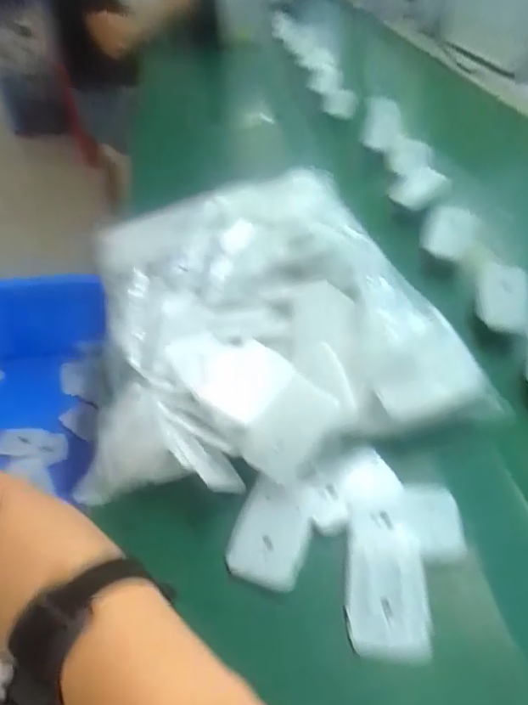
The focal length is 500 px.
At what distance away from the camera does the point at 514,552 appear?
1.012 feet

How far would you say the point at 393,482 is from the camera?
33.5cm

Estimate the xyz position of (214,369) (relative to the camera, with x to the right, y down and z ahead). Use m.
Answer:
(-0.037, 0.013, 0.368)

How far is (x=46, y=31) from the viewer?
1214 millimetres

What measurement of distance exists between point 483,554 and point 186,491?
0.194 m

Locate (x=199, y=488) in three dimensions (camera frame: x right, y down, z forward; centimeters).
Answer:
(-4.3, 9.2, 33.5)

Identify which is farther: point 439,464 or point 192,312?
point 192,312

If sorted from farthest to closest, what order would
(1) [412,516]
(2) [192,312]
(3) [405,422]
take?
(2) [192,312] > (3) [405,422] > (1) [412,516]

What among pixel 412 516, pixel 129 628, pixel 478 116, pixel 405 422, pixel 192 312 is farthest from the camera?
pixel 478 116

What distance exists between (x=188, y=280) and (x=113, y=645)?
10.84 inches

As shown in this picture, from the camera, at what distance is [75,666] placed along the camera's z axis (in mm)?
214

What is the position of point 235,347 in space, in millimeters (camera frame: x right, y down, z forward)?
(-22, -4, 381)

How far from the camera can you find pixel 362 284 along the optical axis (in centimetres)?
42.7

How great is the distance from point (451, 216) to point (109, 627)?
1.737 ft

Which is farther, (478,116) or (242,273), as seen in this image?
(478,116)

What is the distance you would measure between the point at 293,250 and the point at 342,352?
0.399 ft

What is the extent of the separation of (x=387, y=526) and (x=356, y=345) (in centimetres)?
12.3

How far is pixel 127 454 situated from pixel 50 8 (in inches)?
47.13

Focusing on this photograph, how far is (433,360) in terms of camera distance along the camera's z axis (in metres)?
0.361

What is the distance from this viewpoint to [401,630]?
281mm

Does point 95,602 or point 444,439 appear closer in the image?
point 95,602

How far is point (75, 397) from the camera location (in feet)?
2.408

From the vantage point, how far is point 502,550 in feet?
1.017
